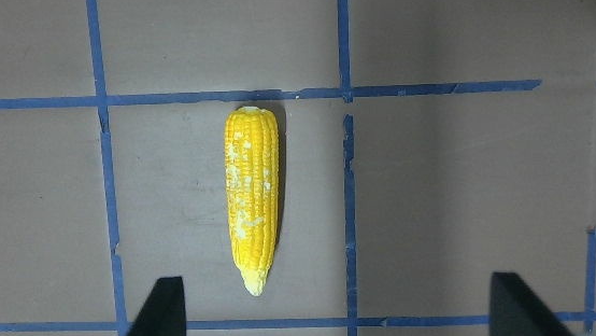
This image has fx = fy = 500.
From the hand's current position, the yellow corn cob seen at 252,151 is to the left.
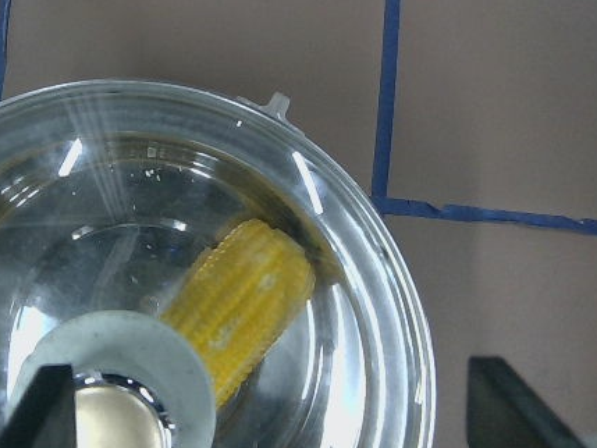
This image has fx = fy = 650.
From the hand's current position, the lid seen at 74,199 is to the left.
